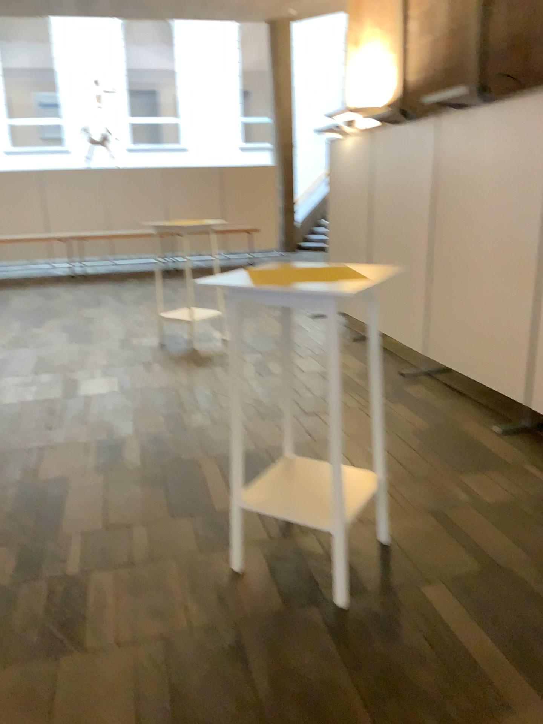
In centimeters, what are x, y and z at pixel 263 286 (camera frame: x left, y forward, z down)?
(3, 216, -27)

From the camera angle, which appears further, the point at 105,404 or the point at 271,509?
the point at 105,404

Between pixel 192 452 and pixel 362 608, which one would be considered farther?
pixel 192 452

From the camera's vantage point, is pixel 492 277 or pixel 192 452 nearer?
pixel 192 452

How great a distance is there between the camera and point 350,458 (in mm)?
3221

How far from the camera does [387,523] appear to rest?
8.40 feet

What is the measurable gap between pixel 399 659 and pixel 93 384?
3.48 meters

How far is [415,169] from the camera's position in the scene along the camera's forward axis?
4707 millimetres

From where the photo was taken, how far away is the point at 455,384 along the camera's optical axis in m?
4.53

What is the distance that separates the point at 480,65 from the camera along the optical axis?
167 inches

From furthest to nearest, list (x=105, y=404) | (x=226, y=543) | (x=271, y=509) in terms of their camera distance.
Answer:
1. (x=105, y=404)
2. (x=226, y=543)
3. (x=271, y=509)

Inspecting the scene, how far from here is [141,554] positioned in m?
2.57

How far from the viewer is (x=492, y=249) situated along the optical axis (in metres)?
3.88

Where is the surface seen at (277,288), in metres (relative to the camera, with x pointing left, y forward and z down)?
(-0.02, 2.07, -0.25)

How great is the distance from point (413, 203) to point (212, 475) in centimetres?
284

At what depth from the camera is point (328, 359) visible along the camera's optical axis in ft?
6.86

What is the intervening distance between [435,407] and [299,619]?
231 cm

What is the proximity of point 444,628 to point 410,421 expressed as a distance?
191 cm

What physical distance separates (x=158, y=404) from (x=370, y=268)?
2.57m

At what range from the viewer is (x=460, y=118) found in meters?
4.07

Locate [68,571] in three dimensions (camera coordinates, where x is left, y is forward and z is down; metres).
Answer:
(0.84, 2.47, 0.87)

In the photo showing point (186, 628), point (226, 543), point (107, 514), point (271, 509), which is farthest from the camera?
point (107, 514)

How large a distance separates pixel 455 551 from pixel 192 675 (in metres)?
1.20
